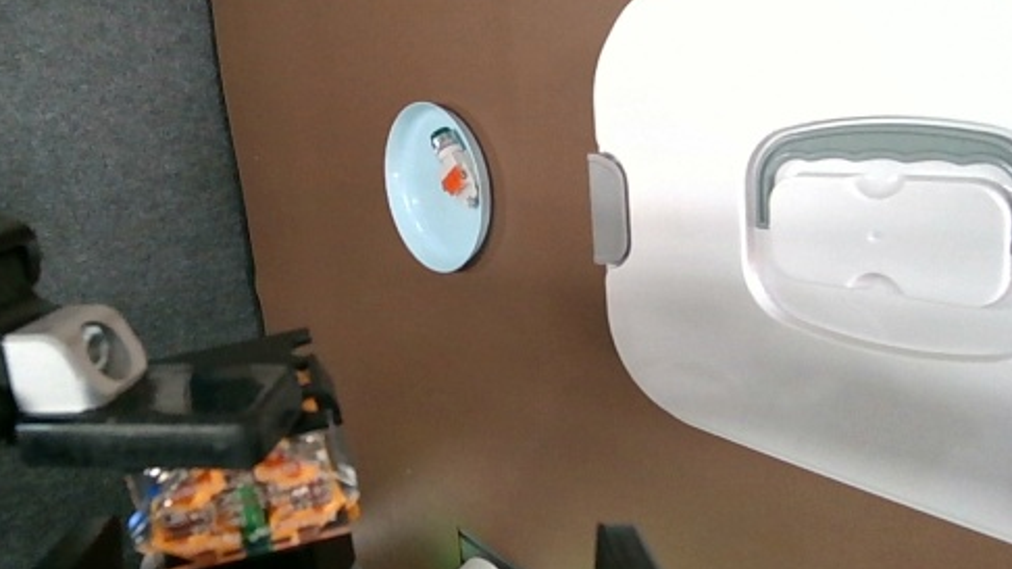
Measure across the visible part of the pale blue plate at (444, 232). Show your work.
Physical span ≈ 18.2 cm
Edge pixels: (438, 107), (438, 271)
Span in the image = 271 - 107 = 164 px
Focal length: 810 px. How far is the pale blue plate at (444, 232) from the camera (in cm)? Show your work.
Distance from the camera = focal length × physical span / span in the image = 810 × 18.2 / 164 = 89.9 cm
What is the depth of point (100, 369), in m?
0.138
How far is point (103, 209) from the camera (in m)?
1.359
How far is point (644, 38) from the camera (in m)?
0.414
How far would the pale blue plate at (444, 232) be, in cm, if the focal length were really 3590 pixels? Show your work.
Distance from the camera = focal length × physical span / span in the image = 3590 × 18.2 / 164 = 398.4 cm
